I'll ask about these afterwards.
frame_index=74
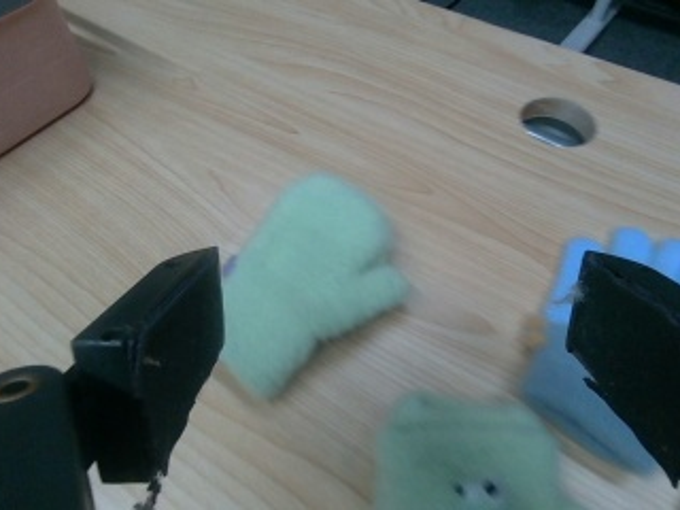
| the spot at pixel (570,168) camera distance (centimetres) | 28 |
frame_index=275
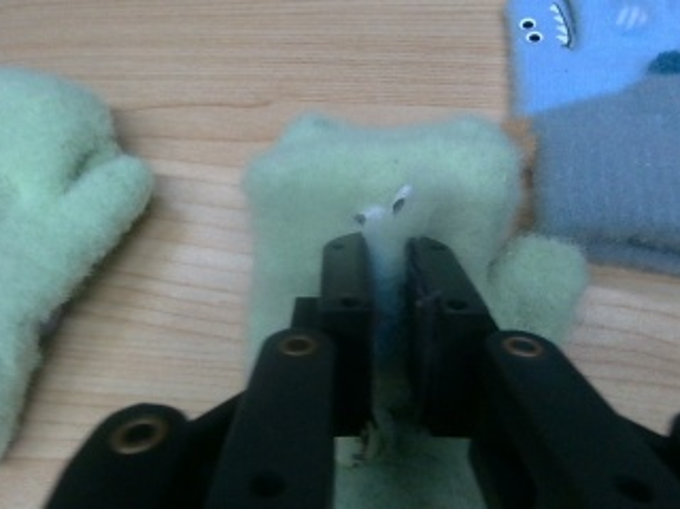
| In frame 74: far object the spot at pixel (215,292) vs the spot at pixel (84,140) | spot at pixel (84,140) |
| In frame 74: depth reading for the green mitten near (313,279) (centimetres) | 22 |
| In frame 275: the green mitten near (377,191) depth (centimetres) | 10 |
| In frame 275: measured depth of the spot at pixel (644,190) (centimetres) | 11 |
